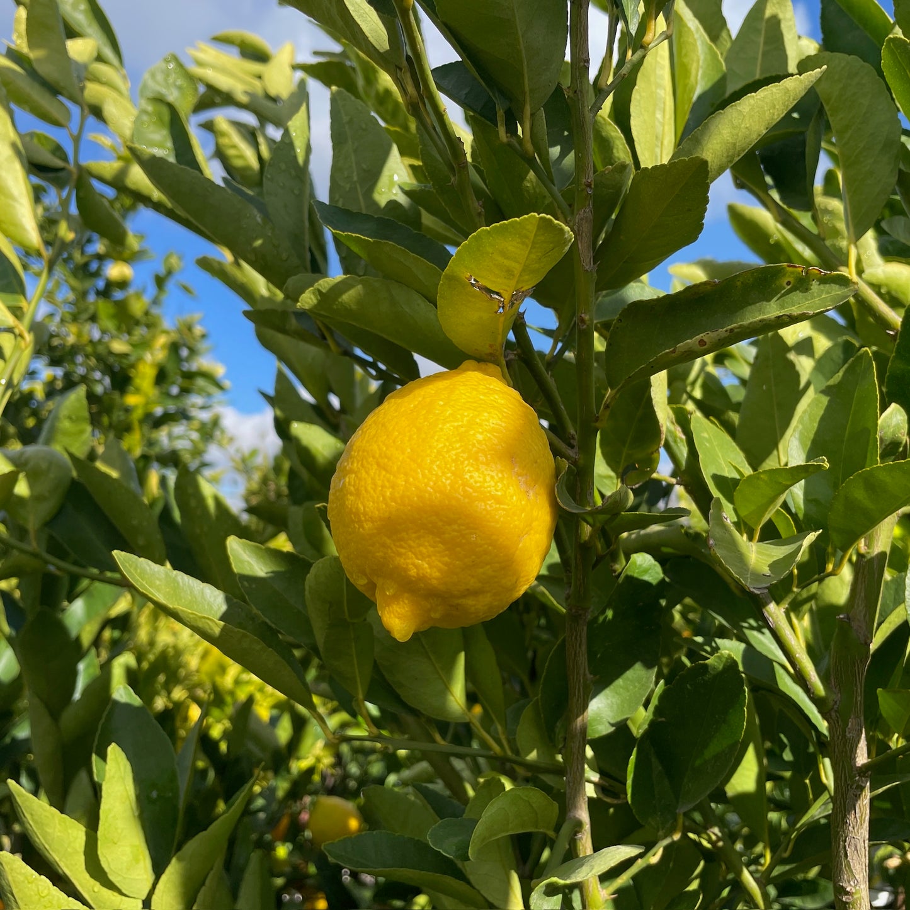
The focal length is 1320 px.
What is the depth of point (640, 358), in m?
0.439
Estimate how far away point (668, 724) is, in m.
0.495
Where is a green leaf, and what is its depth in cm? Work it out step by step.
Pixel: (715, 317)
Opposite edges: (606, 353), (846, 277)
Apparent size = √((846 - 606)² + (353 - 277)²) = 252 px
Physical size ≈ 8.2 cm
Distance from the camera = focal length · physical size / apparent size = 1320 · 8.2 / 252 = 43.0 cm
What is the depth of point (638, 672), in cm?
51.5
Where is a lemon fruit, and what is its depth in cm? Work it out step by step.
Pixel: (446, 500)
Opposite edges: (405, 640), (482, 364)
Apparent size = √((482 - 405)² + (640 - 364)²) = 287 px
Physical size ≈ 9.4 cm
Distance from the camera = focal length · physical size / apparent size = 1320 · 9.4 / 287 = 43.2 cm
